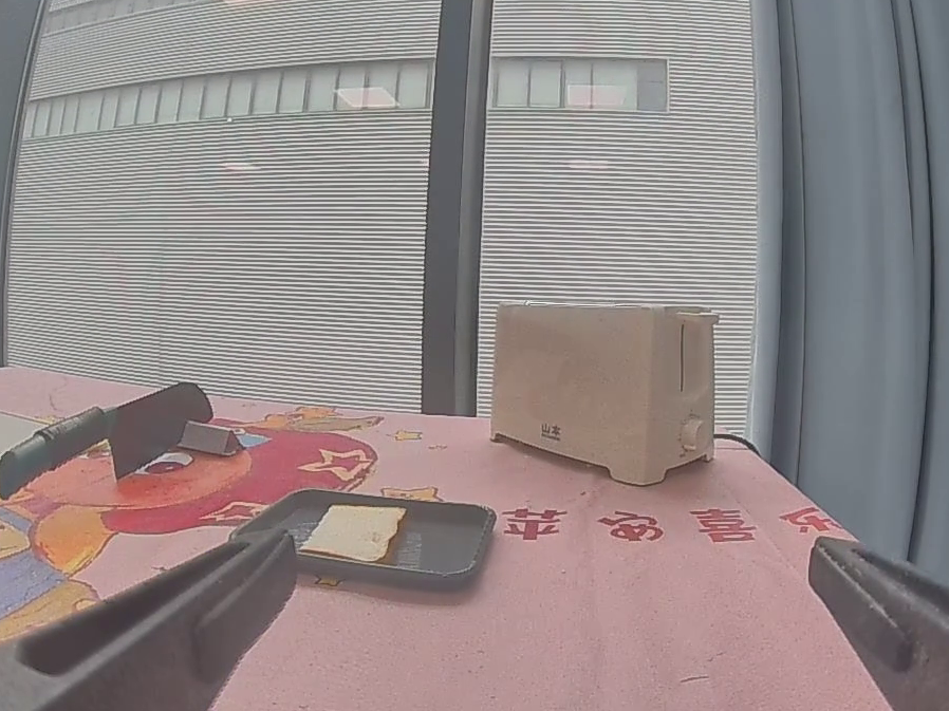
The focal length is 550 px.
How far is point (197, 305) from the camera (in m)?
1.177
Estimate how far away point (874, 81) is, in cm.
76.5
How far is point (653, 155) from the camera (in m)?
1.072
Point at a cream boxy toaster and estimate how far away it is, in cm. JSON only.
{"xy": [609, 389], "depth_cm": 50.3}
